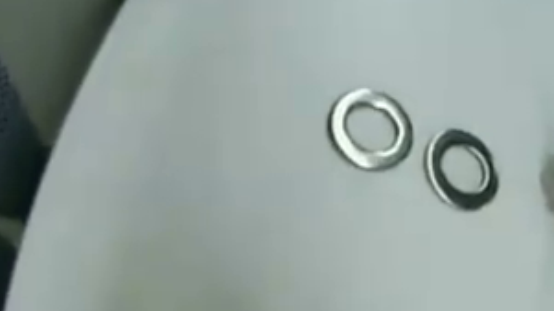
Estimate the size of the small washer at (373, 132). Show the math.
Actual span ≈ 3.4 cm
Endpoints: (339, 98), (400, 160)
Span in the image = √((400 − 339)² + (160 − 98)²) = 87 px
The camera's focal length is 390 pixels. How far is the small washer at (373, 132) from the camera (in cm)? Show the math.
Depth = focal length × actual span ÷ span in the image = 390 × 3.4 ÷ 87 = 15.2 cm
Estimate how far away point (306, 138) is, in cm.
14.3
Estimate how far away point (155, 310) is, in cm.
12.6
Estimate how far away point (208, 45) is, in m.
0.156
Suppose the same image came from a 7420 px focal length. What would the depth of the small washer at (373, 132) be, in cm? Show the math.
Depth = focal length × actual span ÷ span in the image = 7420 × 3.4 ÷ 87 = 290.0 cm
